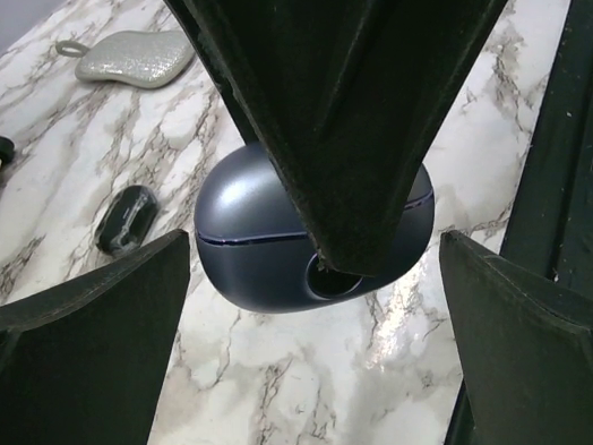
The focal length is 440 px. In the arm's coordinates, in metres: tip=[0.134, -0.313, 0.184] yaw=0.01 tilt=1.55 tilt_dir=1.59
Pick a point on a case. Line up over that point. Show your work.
Case: pixel (239, 232)
Where the gripper would land: (314, 242)
Gap right in the image: about -0.007 m
Gap up in the image: about -0.024 m, ignoring height (the point only appears above the landing spot because of the viewpoint)
Image right, in the arm's axes = (cos(yaw), sin(yaw)) = (cos(0.01), sin(0.01)) = (1.000, 0.010)
Image up, in the arm's axes = (-sin(yaw), cos(yaw)) = (-0.010, 1.000)
Move = gap right * image right + gap up * image up = -0.007 * (1.000, 0.010) + (-0.024) * (-0.010, 1.000) = (-0.007, -0.024) m
New position = tip + move = (0.134, -0.313) + (-0.007, -0.024) = (0.127, -0.337) m
Length of the move = sqrt((-0.007)^2 + (-0.024)^2) = 0.025 m
Already lined up (within 0.02 m)? 0.025 >= 0.02, so no
